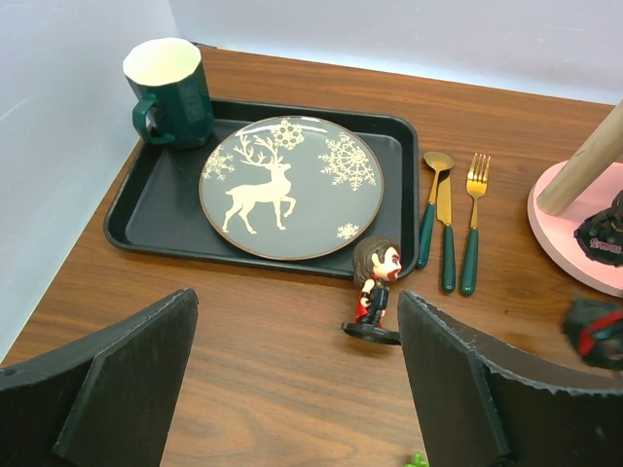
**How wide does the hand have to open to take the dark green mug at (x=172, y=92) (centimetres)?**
About 7.8 cm across.

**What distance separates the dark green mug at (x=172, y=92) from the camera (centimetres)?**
The depth is 40.7 cm.

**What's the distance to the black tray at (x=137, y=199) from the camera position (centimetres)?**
The camera is 45.1 cm from the black tray at (x=137, y=199).

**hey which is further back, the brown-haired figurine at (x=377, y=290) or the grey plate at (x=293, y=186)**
It would be the grey plate.

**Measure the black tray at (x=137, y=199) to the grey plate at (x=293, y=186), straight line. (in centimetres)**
About 18.7 cm, straight-line.

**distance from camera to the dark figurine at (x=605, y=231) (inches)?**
I'd estimate 15.3 in.

